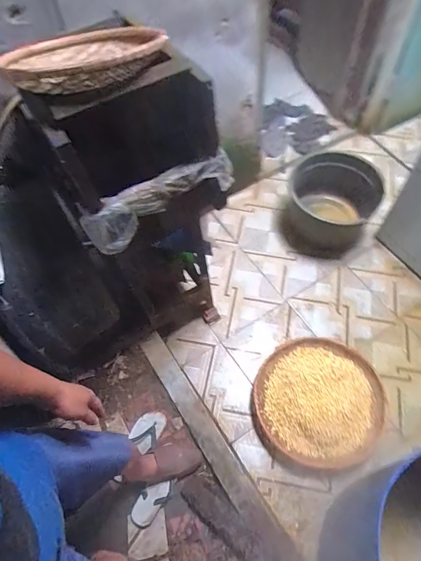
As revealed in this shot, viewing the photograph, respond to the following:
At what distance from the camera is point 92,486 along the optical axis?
0.743 meters

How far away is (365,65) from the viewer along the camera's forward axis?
2006 millimetres

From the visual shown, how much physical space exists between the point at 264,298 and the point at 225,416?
620 millimetres

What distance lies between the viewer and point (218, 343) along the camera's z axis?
5.229ft

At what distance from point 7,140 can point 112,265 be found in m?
0.498

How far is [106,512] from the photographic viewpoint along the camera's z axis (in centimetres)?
111.7

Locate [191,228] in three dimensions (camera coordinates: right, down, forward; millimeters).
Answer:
(-67, -186, 1264)

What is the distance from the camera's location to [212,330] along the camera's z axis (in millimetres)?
1624

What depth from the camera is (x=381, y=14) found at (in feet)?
6.089

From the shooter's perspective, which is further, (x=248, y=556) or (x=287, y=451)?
(x=287, y=451)

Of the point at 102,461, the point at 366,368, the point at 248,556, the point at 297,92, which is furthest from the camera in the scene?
the point at 297,92

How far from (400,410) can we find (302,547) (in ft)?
2.306

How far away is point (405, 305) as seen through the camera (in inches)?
67.43

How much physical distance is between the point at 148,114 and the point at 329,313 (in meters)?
1.238

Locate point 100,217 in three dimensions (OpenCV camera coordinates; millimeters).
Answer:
(-260, -145, 834)

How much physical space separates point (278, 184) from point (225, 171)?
1.219m

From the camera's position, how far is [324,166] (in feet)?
6.182

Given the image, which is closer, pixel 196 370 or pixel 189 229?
pixel 189 229

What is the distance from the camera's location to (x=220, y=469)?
1155mm

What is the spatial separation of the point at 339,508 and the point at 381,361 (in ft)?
2.214

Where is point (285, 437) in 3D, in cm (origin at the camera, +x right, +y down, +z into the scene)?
(31.1, 65.7, 132.9)

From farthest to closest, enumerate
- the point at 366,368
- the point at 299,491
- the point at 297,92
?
1. the point at 297,92
2. the point at 366,368
3. the point at 299,491

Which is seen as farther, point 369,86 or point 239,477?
point 369,86
